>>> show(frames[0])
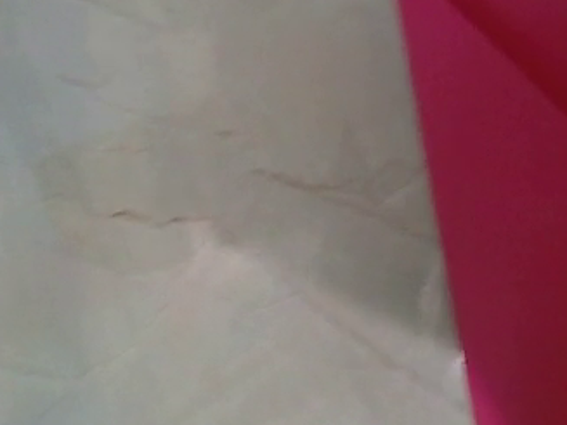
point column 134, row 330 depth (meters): 0.155
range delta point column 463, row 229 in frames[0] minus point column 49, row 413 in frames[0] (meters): -0.081
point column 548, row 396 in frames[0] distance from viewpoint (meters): 0.101
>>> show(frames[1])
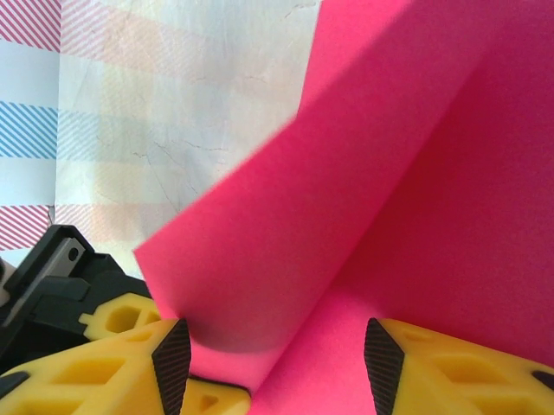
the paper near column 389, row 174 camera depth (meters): 0.088
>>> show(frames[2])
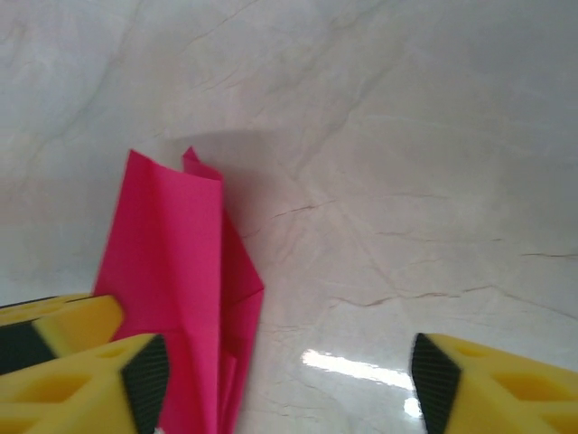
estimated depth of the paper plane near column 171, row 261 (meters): 0.194
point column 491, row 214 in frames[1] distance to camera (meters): 0.076
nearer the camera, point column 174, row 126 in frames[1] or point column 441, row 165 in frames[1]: point column 441, row 165 in frames[1]
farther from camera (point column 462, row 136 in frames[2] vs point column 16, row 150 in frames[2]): point column 16, row 150 in frames[2]
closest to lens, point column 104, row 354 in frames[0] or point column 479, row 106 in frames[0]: point column 479, row 106 in frames[0]
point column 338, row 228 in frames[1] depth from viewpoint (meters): 0.092
